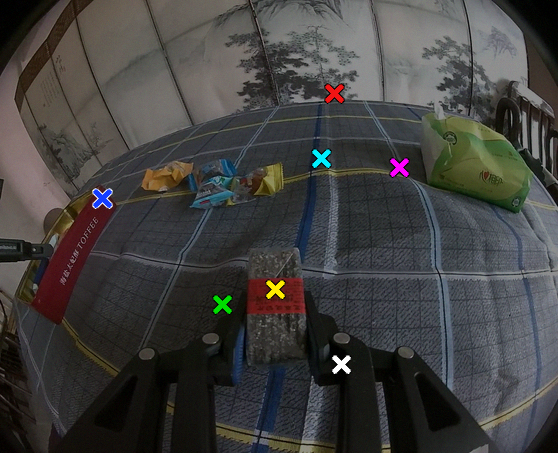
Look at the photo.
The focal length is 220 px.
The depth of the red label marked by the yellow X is 10.2 cm.
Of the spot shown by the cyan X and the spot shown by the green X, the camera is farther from the spot shown by the cyan X.
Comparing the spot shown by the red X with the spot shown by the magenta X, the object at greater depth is the spot shown by the red X.
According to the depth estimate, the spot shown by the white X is 6.6 cm from the camera.
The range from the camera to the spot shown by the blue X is 26.7 cm.
